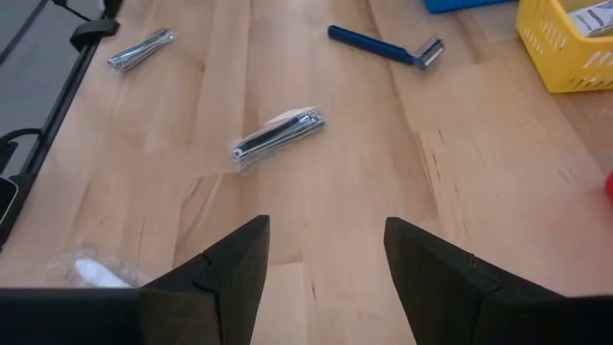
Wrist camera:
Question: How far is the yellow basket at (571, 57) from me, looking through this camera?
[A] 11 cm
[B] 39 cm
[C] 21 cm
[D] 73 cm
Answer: [C] 21 cm

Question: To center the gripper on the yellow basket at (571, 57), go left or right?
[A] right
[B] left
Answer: [A] right

